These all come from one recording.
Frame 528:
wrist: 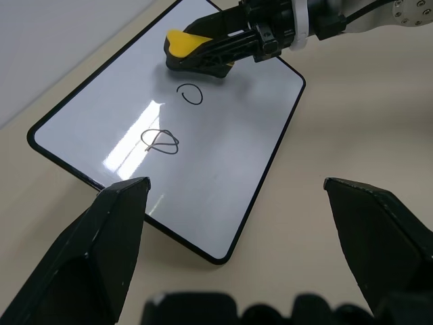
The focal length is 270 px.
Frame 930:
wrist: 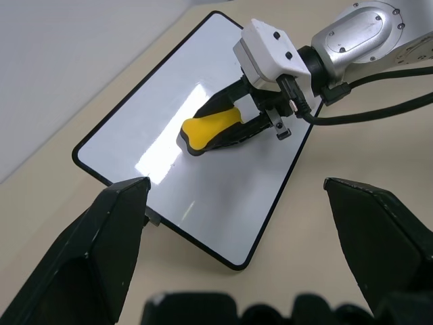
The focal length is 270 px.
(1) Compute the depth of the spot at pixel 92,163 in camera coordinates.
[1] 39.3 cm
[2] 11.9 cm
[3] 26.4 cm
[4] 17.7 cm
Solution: [3] 26.4 cm
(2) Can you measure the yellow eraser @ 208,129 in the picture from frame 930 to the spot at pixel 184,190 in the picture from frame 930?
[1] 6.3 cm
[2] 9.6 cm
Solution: [1] 6.3 cm
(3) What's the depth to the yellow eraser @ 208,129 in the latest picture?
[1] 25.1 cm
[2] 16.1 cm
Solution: [1] 25.1 cm
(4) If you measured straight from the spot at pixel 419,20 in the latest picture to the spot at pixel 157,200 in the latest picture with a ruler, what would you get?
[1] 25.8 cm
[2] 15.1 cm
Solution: [1] 25.8 cm
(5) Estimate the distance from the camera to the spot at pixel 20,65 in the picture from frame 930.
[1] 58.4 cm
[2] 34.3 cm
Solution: [2] 34.3 cm
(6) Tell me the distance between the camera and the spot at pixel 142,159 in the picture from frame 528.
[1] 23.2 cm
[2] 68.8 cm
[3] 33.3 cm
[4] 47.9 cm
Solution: [1] 23.2 cm
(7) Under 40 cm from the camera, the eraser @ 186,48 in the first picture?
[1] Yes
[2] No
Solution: [1] Yes
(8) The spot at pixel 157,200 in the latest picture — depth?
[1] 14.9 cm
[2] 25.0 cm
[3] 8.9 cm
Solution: [2] 25.0 cm
